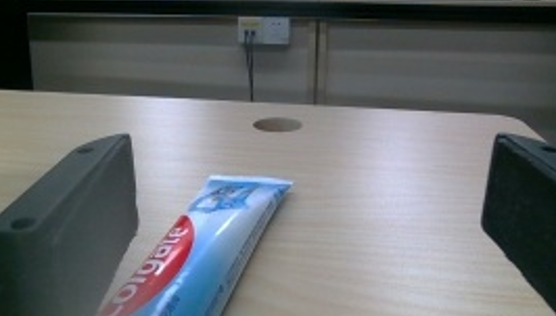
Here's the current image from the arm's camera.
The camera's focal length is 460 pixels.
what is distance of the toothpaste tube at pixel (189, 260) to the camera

About 7.2 inches from the camera.

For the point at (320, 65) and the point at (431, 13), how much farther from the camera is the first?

Roughly 18.0 inches.

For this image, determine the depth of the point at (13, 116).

Approximately 18.9 inches.

